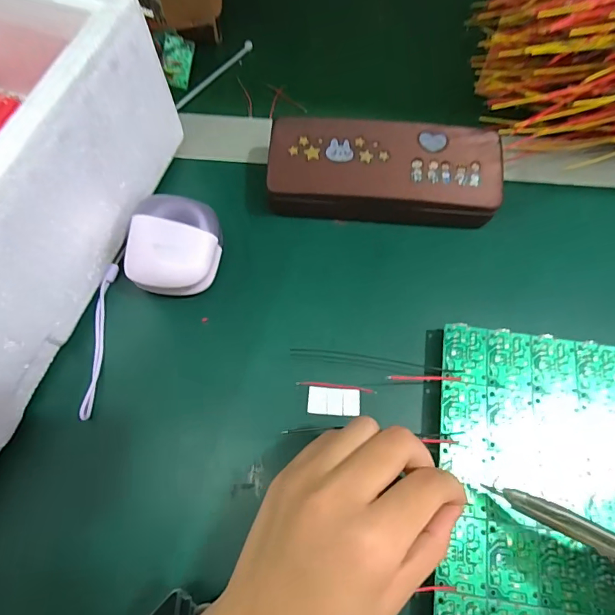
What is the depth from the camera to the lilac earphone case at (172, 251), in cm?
26.4
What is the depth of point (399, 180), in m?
0.264
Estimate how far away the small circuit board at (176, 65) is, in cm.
34.3
